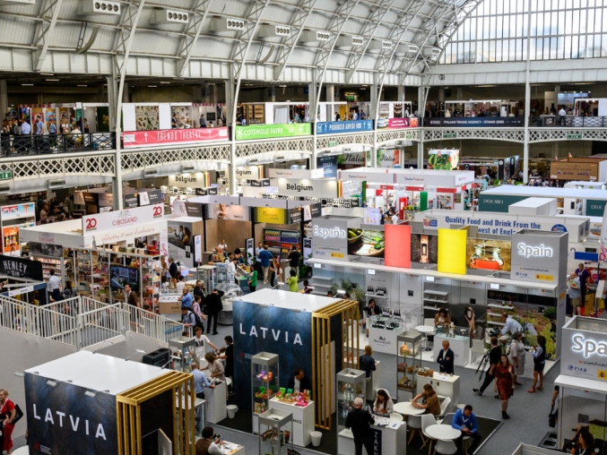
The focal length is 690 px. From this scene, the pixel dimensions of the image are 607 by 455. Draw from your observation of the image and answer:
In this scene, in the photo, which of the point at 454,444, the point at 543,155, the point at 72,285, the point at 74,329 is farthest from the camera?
the point at 543,155

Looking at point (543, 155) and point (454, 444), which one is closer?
point (454, 444)

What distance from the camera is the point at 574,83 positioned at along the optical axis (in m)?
47.6

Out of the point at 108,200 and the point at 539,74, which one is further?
the point at 539,74

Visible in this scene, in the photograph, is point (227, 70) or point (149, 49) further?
point (227, 70)

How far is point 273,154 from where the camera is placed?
112 ft

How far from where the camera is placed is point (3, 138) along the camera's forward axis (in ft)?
71.9

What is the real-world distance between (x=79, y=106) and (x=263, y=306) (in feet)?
52.0

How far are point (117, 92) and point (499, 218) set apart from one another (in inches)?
583

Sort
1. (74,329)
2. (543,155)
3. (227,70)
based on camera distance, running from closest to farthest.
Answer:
(74,329) → (227,70) → (543,155)

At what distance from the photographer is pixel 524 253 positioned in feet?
50.8

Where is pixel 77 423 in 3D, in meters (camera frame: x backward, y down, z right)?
(-8.94, 2.53, -2.92)

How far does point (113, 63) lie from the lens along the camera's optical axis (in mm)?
25229

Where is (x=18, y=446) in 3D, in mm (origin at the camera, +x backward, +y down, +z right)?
(-11609, 3682, -4793)

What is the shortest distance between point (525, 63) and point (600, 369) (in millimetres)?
37353

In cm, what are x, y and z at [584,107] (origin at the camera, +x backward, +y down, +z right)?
(-4286, -739, 1715)

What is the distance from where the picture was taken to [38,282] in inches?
641

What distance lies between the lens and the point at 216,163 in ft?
101

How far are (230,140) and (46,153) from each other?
9.46 m

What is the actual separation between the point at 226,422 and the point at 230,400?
79 centimetres

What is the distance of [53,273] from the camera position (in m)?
19.2

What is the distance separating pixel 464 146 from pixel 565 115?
11.0m

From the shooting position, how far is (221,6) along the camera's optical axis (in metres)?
27.4
